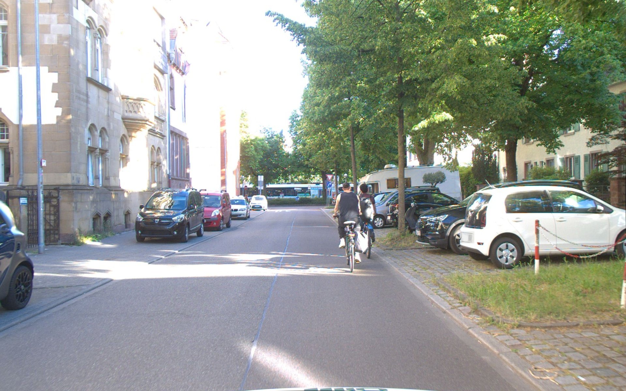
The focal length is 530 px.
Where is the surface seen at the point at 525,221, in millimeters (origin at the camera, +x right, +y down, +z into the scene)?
(3949, 523, 10032)

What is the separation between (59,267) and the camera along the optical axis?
11.6 meters

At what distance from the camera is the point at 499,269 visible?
990cm

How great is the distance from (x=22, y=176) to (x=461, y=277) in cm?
1436

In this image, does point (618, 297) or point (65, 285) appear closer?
point (618, 297)

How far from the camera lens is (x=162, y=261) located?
503 inches

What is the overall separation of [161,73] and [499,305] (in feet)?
83.4

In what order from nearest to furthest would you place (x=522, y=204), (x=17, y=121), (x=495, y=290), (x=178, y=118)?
(x=495, y=290) → (x=522, y=204) → (x=17, y=121) → (x=178, y=118)

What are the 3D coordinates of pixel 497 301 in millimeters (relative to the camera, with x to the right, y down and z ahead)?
(2312, 1348, 6805)

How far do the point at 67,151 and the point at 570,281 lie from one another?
49.5ft

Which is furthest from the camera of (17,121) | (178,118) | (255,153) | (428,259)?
(255,153)

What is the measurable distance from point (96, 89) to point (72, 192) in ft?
13.6

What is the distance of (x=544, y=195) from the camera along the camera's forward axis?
10251 mm

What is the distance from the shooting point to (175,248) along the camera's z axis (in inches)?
628

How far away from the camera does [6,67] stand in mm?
17038

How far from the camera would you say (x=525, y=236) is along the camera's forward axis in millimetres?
9981

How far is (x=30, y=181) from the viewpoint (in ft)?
55.2

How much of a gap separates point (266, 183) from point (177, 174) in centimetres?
4451

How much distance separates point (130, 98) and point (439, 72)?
12731 millimetres

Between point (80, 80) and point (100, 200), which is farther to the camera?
point (100, 200)

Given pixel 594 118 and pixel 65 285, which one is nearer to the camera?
pixel 65 285

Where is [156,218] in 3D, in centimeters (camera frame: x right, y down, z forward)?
(-536, 82, 1743)

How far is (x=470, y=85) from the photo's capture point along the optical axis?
13647mm
